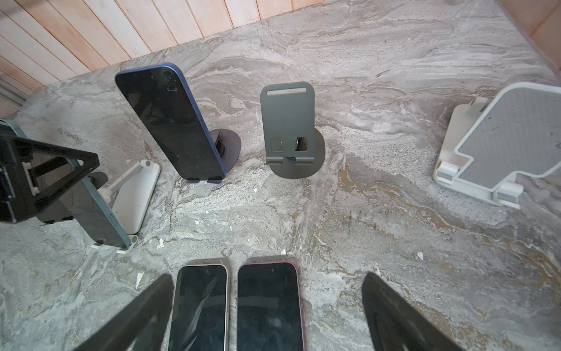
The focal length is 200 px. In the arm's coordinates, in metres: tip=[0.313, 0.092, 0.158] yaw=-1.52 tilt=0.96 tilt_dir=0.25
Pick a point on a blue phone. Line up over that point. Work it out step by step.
Blue phone: at (152, 87)
Spot straight below the gripper: (299, 280)
Error right in the picture ≈ -0.110 m
Error up in the picture ≈ 0.156 m
Picture right, in the arm's axes = (cos(yaw), sin(yaw)) = (cos(-1.52), sin(-1.52)) = (0.051, -0.999)
Picture up, in the arm's axes = (-sin(yaw), cos(yaw)) = (0.999, 0.051)
Move = error right * picture right + error up * picture up = -0.110 * (0.051, -0.999) + 0.156 * (0.999, 0.051) = (0.150, 0.118) m
Target = tip + move = (0.313, 0.092) + (0.150, 0.118) = (0.463, 0.210) m
Length of the move = sqrt(0.150^2 + 0.118^2) = 0.191 m
Lined up before the move (within 0.02 m)? 0.191 >= 0.02, so no
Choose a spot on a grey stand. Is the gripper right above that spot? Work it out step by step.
Grey stand: at (294, 143)
Spot straight below the gripper: (299, 280)
Error right in the picture ≈ 0.012 m, ignoring height (the point only appears left of the landing spot because of the viewpoint)
Error up in the picture ≈ 0.131 m
Picture right, in the arm's axes = (cos(yaw), sin(yaw)) = (cos(-1.52), sin(-1.52)) = (0.051, -0.999)
Picture up, in the arm's axes = (-sin(yaw), cos(yaw)) = (0.999, 0.051)
Move = error right * picture right + error up * picture up = 0.012 * (0.051, -0.999) + 0.131 * (0.999, 0.051) = (0.131, -0.005) m
Target = tip + move = (0.313, 0.092) + (0.131, -0.005) = (0.444, 0.087) m
Length of the move = sqrt(0.131^2 + (-0.005)^2) = 0.131 m
Lined up (within 0.02 m)? 0.131 >= 0.02, so no
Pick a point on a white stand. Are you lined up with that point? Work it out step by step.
White stand: at (135, 180)
Spot straight below the gripper: (299, 280)
Error right in the picture ≈ -0.261 m
Error up in the picture ≈ 0.139 m
Picture right, in the arm's axes = (cos(yaw), sin(yaw)) = (cos(-1.52), sin(-1.52)) = (0.051, -0.999)
Picture up, in the arm's axes = (-sin(yaw), cos(yaw)) = (0.999, 0.051)
Move = error right * picture right + error up * picture up = -0.261 * (0.051, -0.999) + 0.139 * (0.999, 0.051) = (0.126, 0.268) m
Target = tip + move = (0.313, 0.092) + (0.126, 0.268) = (0.439, 0.360) m
Length of the move = sqrt(0.126^2 + 0.268^2) = 0.296 m
Lined up (within 0.02 m)? 0.296 >= 0.02, so no
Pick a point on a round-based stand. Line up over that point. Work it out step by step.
Round-based stand: at (291, 171)
Spot straight below the gripper: (299, 280)
Error right in the picture ≈ -0.002 m
Error up in the picture ≈ 0.126 m
Picture right, in the arm's axes = (cos(yaw), sin(yaw)) = (cos(-1.52), sin(-1.52)) = (0.051, -0.999)
Picture up, in the arm's axes = (-sin(yaw), cos(yaw)) = (0.999, 0.051)
Move = error right * picture right + error up * picture up = -0.002 * (0.051, -0.999) + 0.126 * (0.999, 0.051) = (0.126, 0.008) m
Target = tip + move = (0.313, 0.092) + (0.126, 0.008) = (0.439, 0.100) m
Length of the move = sqrt(0.126^2 + 0.008^2) = 0.126 m
Lined up before the move (within 0.02 m)? 0.126 >= 0.02, so no
